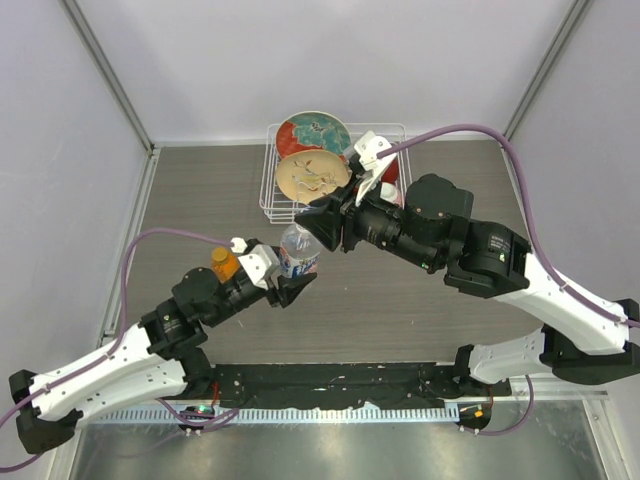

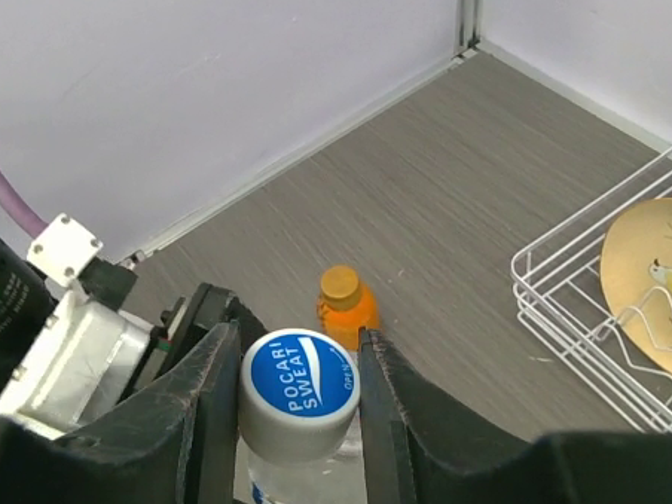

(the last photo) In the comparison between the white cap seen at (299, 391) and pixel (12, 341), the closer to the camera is the white cap seen at (299, 391).
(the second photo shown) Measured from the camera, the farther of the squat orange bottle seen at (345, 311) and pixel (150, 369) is the squat orange bottle seen at (345, 311).
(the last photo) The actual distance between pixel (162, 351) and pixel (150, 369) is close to 0.9 cm.
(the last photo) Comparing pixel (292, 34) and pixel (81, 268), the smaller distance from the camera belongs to pixel (81, 268).
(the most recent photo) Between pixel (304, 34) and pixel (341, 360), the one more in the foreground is pixel (341, 360).
